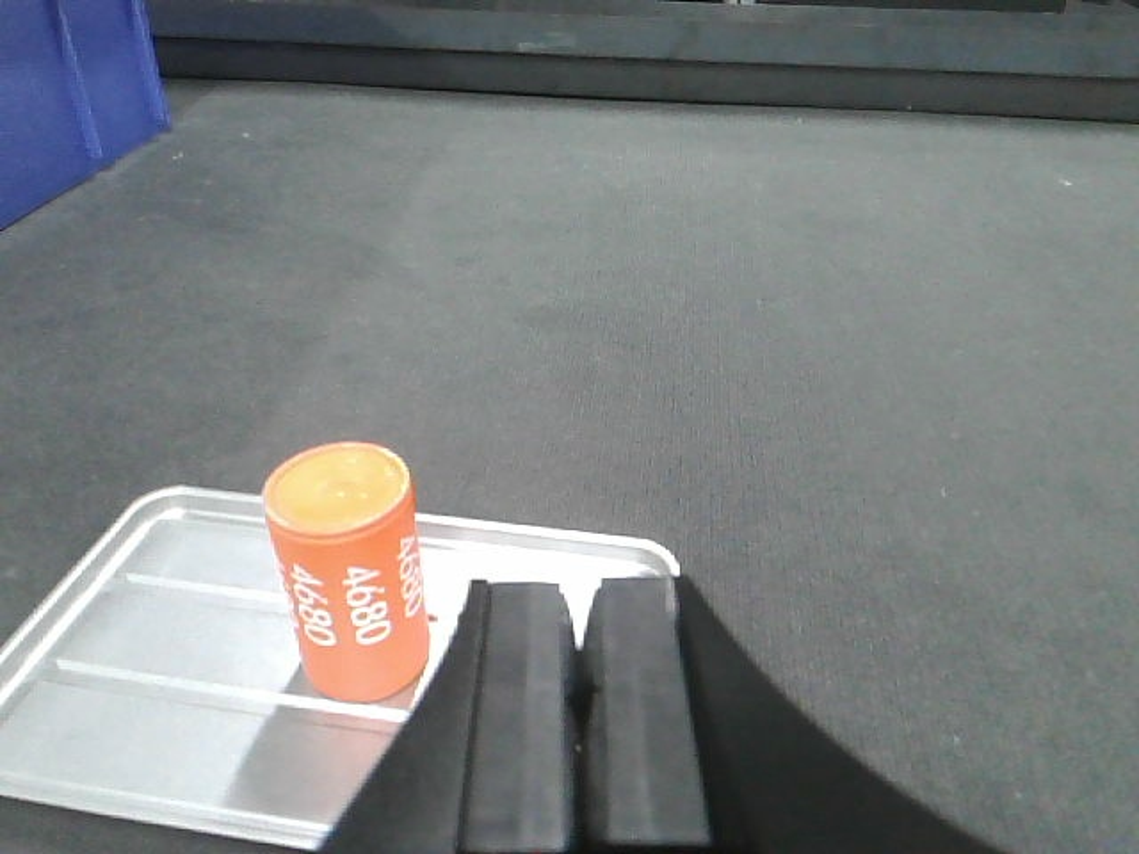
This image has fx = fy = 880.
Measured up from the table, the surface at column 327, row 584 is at six centimetres.
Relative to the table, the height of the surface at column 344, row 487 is eight centimetres.
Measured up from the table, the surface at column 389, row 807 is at twenty centimetres.
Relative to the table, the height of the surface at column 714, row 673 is twenty centimetres.
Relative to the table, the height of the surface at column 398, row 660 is two centimetres.
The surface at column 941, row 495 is zero centimetres above the table.
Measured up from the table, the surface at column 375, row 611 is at five centimetres.
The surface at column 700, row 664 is twenty centimetres above the table.
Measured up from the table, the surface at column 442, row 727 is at twenty centimetres.
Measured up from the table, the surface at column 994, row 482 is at zero centimetres.
